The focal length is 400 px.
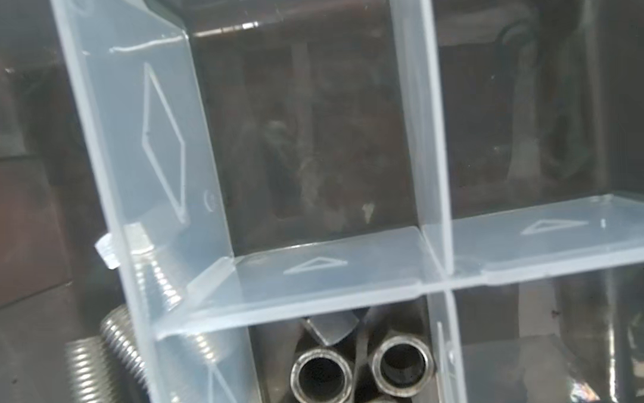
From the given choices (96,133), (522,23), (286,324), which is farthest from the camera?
(286,324)

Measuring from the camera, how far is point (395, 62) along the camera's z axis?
127 mm

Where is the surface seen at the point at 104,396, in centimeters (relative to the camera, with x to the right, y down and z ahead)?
(-6.9, 5.8, 13.8)

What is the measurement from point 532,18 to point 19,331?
0.584 feet

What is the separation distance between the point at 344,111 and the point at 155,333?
0.263 feet

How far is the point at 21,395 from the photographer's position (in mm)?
127

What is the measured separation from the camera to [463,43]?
0.123 m

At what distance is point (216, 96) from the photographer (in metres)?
0.136

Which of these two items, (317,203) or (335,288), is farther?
(317,203)

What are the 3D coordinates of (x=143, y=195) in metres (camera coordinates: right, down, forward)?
(-0.038, -0.001, 0.093)

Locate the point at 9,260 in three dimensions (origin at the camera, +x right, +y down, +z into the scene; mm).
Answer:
(-89, 16, 128)

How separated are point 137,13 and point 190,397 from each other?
0.086 meters

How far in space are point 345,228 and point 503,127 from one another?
0.061m

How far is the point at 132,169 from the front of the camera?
9.0cm

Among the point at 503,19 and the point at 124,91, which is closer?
the point at 124,91

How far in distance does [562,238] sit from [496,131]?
1.90 inches

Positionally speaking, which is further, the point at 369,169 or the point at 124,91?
the point at 369,169

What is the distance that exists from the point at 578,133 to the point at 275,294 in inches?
4.19

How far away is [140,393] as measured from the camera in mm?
150

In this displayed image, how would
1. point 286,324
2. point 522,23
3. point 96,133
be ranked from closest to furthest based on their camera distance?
point 96,133, point 522,23, point 286,324

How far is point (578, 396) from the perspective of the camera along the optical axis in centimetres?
13.3

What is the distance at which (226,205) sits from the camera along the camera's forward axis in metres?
0.139

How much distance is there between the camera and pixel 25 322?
13.1cm
